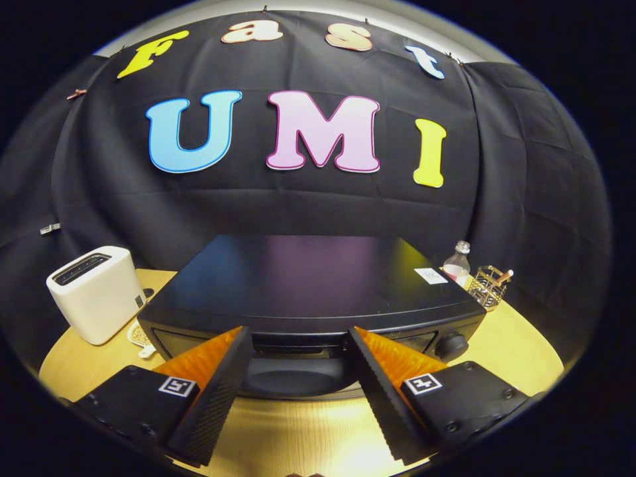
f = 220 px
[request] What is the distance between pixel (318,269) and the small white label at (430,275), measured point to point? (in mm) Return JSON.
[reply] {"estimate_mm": 135}
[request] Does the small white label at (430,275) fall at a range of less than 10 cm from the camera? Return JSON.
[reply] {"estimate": false}
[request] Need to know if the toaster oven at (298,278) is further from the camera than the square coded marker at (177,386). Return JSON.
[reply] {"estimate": true}
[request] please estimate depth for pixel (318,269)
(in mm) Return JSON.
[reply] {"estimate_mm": 232}
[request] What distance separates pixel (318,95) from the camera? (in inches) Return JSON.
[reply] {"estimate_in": 21}
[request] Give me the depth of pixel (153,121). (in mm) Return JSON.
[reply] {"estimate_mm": 436}
